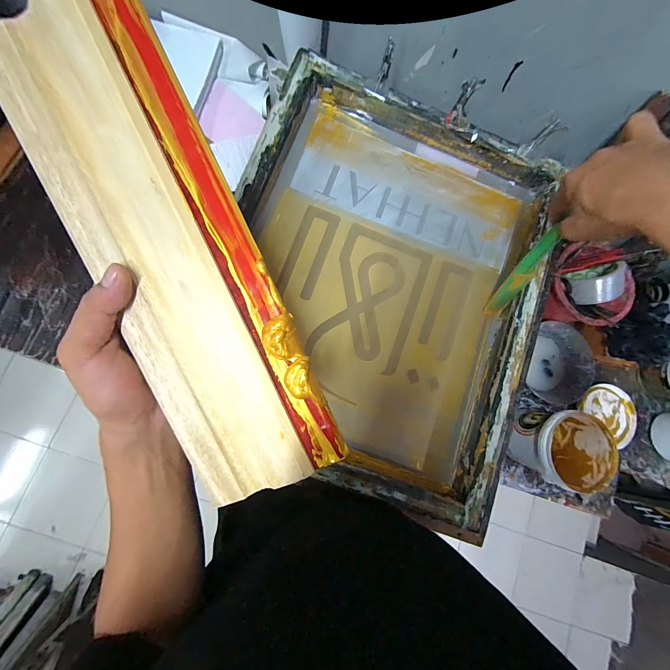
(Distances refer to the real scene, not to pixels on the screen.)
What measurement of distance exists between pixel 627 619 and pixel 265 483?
6.975 ft

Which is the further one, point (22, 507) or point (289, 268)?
point (22, 507)

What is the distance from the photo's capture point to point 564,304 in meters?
0.485

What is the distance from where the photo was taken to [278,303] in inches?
7.37

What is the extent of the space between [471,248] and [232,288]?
15.78 inches

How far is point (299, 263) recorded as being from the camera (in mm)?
419

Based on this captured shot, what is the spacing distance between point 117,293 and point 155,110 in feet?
0.384

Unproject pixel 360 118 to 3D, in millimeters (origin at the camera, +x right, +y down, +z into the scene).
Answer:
(40, -345, 449)

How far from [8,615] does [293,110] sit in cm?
166.4

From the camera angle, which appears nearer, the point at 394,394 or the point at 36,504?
the point at 394,394

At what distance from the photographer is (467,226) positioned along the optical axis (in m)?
0.450

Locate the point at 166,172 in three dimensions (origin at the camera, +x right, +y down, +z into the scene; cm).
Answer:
(-10.6, -10.2, 17.7)

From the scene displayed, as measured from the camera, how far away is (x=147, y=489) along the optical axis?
0.765ft

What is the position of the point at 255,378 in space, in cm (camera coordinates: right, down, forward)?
(-5.4, 3.0, 19.3)

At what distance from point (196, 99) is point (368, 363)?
620 millimetres

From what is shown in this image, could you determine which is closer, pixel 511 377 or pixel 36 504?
pixel 511 377

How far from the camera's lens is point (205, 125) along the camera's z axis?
56.6 centimetres

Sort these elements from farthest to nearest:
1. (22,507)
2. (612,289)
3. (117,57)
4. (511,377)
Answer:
(22,507), (612,289), (511,377), (117,57)

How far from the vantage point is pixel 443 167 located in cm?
45.6

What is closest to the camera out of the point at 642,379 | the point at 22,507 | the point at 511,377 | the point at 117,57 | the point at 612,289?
the point at 117,57

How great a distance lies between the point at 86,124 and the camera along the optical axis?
0.183 metres

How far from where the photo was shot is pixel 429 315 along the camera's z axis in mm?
429

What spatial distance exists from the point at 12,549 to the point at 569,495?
76.28 inches
